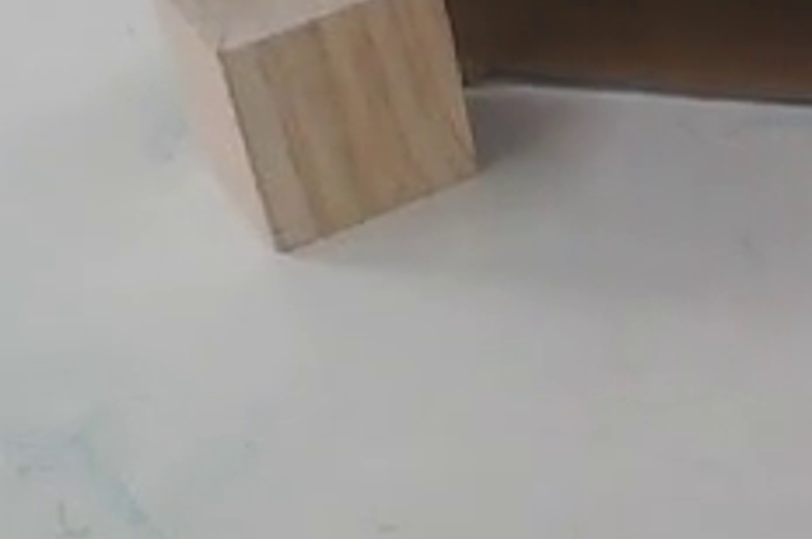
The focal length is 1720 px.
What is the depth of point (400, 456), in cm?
38.1
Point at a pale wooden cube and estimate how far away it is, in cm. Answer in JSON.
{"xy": [313, 40], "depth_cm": 42.6}
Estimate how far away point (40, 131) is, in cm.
52.1
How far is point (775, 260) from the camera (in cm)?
42.1
